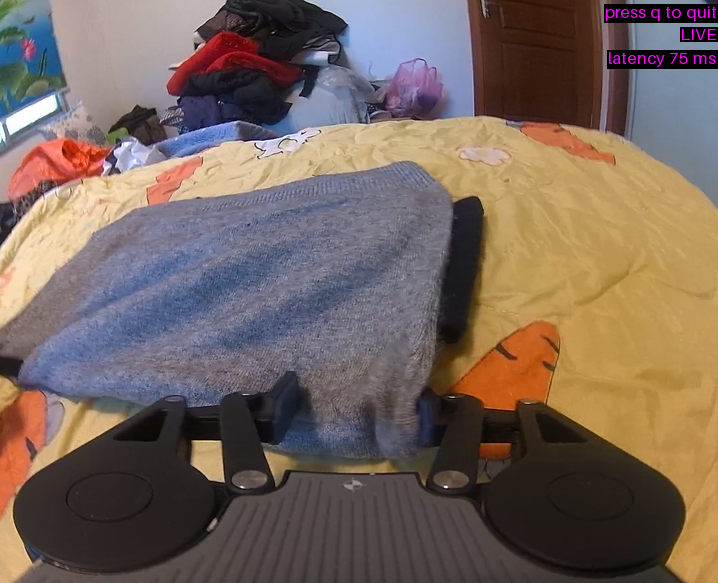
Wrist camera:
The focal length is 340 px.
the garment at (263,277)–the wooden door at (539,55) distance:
2.160 meters
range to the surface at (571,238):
0.221 meters
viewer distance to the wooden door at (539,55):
1.435 meters
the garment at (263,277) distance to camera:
0.192 meters
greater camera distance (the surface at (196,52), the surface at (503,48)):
The surface at (503,48)
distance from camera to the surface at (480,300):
0.188 meters
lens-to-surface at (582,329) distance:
0.158 meters
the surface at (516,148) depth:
0.366 meters
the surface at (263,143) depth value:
0.493 meters
